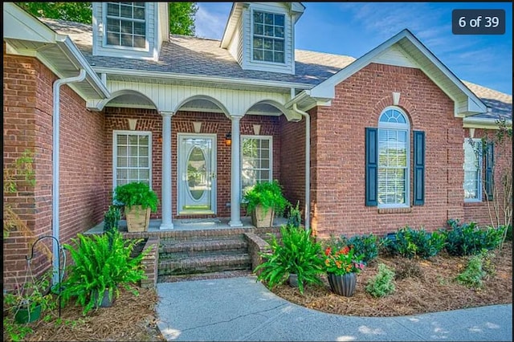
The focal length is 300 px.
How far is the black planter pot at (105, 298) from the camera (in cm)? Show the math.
Edges: (92, 298), (114, 298)
True span: about 27.1 cm
Apparent span = 114 - 92 = 22 px
Distance = focal length * true span / apparent span = 300 * 27.1 / 22 = 369.5 cm
